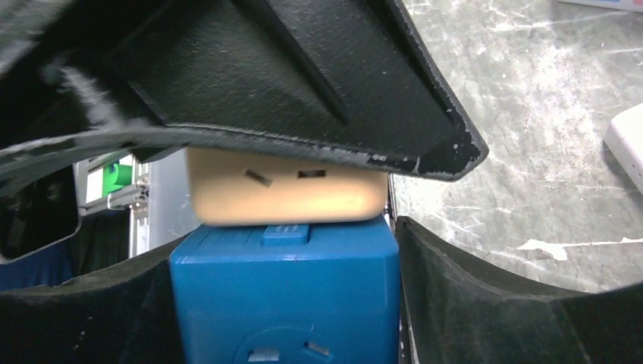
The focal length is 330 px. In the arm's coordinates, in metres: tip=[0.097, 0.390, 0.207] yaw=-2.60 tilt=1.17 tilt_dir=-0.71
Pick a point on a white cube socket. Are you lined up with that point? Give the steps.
White cube socket: at (251, 189)
Going straight down, the gripper lands at: (448, 233)
Gap right in the image ≈ 0.026 m (measured parallel to the ground, though from here the point appears left of the landing spot)
Gap up in the image ≈ 0.004 m
Image right, in the arm's axes = (cos(yaw), sin(yaw)) = (cos(-2.60), sin(-2.60)) = (-0.857, -0.516)
Image up, in the arm's axes = (-sin(yaw), cos(yaw)) = (0.516, -0.857)
Move = gap right · image right + gap up · image up = 0.026 · (-0.857, -0.516) + 0.004 · (0.516, -0.857) = (-0.020, -0.017) m
New position = tip + move = (0.097, 0.390) + (-0.020, -0.017) = (0.077, 0.373) m
Distance to move = √((-0.020)² + (-0.017)²) = 0.026 m
Lined up (within 0.02 m)? 0.026 ≥ 0.02, so no
